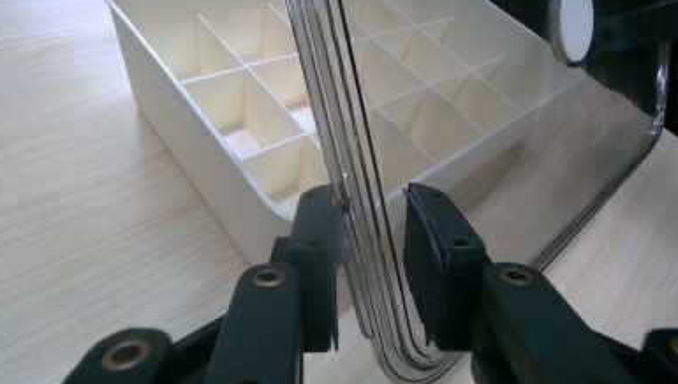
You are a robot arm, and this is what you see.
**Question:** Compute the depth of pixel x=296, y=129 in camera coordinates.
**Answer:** 22.2 centimetres

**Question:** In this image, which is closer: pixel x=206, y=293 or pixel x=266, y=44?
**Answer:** pixel x=206, y=293

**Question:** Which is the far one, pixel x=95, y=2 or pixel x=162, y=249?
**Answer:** pixel x=95, y=2

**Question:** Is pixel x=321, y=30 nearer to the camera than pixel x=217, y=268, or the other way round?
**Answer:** pixel x=321, y=30

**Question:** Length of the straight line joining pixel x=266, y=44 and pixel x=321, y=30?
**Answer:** 24.7 centimetres

